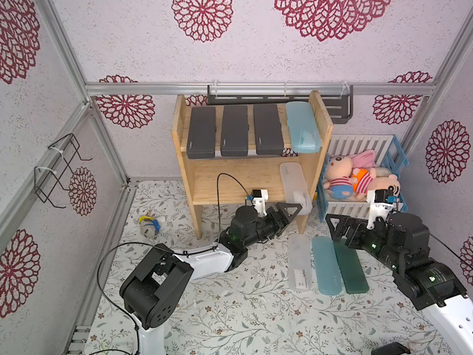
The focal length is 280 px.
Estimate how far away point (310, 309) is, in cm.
87.8
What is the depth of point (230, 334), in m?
0.83
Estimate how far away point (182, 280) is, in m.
0.49
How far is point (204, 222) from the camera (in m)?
1.09
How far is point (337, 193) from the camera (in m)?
1.06
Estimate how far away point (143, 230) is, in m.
1.02
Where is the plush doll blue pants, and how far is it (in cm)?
(339, 185), 106.7 cm
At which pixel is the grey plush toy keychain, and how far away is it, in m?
(150, 227), 1.018 m
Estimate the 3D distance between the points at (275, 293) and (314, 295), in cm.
12.6
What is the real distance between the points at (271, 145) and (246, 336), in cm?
55.7
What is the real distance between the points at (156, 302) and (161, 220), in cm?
63.0
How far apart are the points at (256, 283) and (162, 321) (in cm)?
46.0
